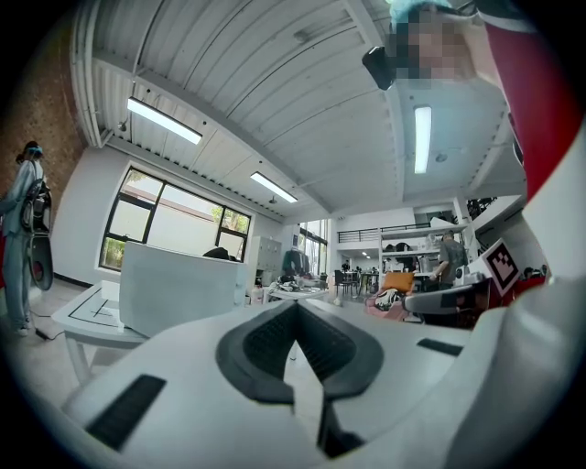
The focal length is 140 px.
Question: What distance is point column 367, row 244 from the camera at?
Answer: ~5888 millimetres

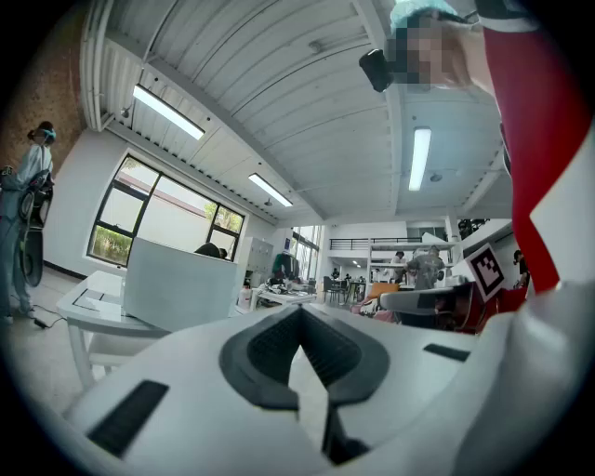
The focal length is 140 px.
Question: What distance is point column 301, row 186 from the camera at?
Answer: ~2982 millimetres

